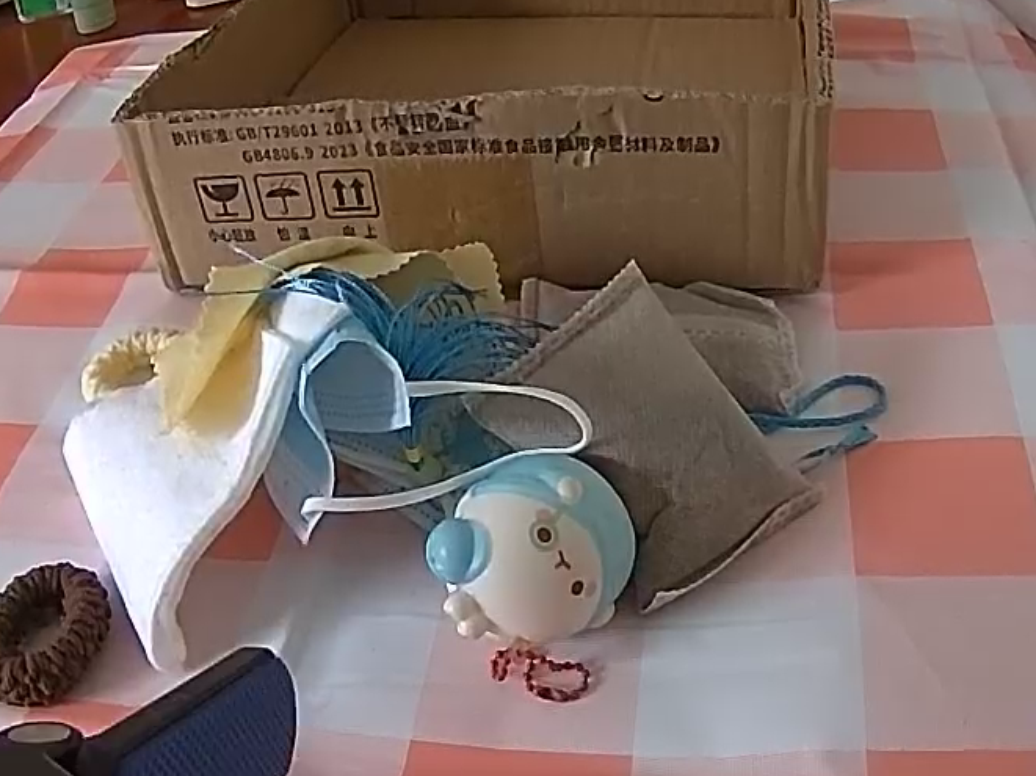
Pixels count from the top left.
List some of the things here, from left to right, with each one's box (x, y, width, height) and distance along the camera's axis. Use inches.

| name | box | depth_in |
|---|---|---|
| white cloth | [63, 293, 285, 380] | 11.3 |
| yellow cloth | [155, 237, 350, 193] | 12.6 |
| blue face mask | [265, 292, 326, 247] | 10.9 |
| blue and white toy | [425, 451, 211, 196] | 10.5 |
| gray fabric pouch | [470, 265, 348, 346] | 11.8 |
| gray fabric pouch | [520, 277, 279, 137] | 14.5 |

